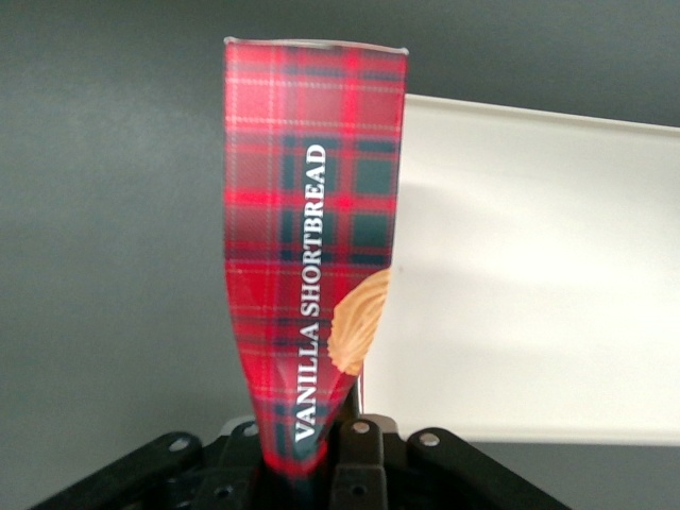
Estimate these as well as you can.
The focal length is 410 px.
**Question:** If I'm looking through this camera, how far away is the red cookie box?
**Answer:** About 9.3 centimeters.

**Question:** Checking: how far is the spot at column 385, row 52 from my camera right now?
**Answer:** About 8.8 centimeters.

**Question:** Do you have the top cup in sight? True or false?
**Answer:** False.

